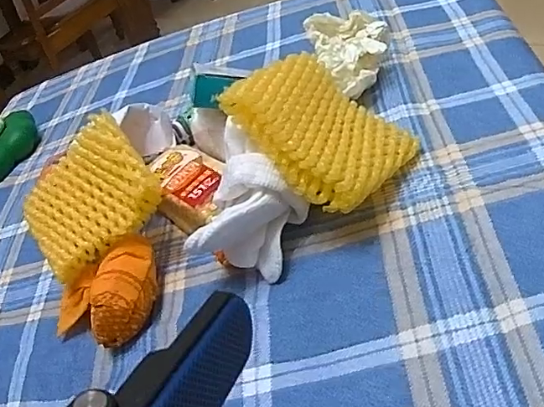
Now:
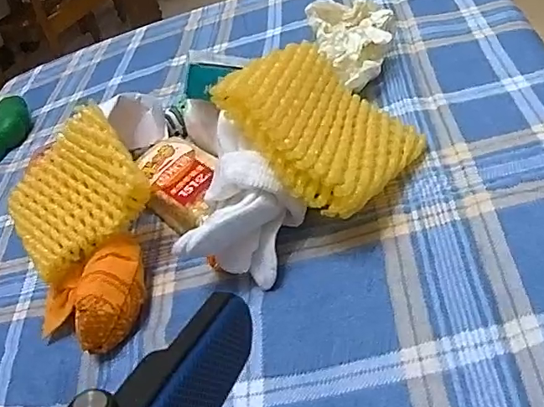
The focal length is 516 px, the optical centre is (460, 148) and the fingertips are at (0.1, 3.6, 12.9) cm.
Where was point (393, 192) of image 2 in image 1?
[390, 190]
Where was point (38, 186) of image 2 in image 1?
[54, 191]
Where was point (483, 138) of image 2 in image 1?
[473, 139]
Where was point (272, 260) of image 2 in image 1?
[278, 255]
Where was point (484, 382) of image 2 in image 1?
[476, 360]
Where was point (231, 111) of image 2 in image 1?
[238, 117]
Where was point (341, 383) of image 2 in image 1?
[342, 366]
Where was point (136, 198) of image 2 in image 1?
[148, 200]
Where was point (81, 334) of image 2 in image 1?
[96, 329]
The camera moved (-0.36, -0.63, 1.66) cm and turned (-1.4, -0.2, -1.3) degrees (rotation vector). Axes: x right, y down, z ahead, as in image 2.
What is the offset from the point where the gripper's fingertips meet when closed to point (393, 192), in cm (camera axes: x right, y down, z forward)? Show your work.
Same point in image 1: (390, 190)
Lens distortion: small
With the camera's turn undone = (390, 190) rotated by (1.4, 0.2, 1.3) degrees = (391, 176)
Disparity in y = 176 - 192 = -16 px
Pixels from centre = 176 - 148 = 28 px
Depth = (focal length * move down - pixels from centre * move ahead) / disparity = (516 * (-0.63) - 28 * 1.66) / (-16) = (-325.08 - 46.48) / (-16) = -371.56 / (-16) = 23.2 cm
Right of the camera = (x - centre x) * depth / focal length = (393 - 460) * 23.2 / 516 = -3.0 cm
Down from the camera = (y - centre y) * depth / focal length = (192 - 148) * 23.2 / 516 = 2.0 cm
From the fingertips = (right, down, depth) - fingertips = (-3.0, 2.0, 23.2) - (0.1, 3.6, 12.9) = (-3.1, -1.6, 10.3) cm
Between the fingers? no
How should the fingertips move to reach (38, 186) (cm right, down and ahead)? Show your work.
Same point in image 1: (54, 191)
Lens distortion: too large to triangulate
Depth by eye ≈ 19.0 cm
Right of the camera ≈ -20.7 cm
Down from the camera ≈ 1.8 cm
From the fingertips = (right, down, depth) - fingertips = (-20.7, 1.8, 19.0) - (0.1, 3.6, 12.9) = (-20.8, -1.8, 6.1) cm
Between the fingers? no
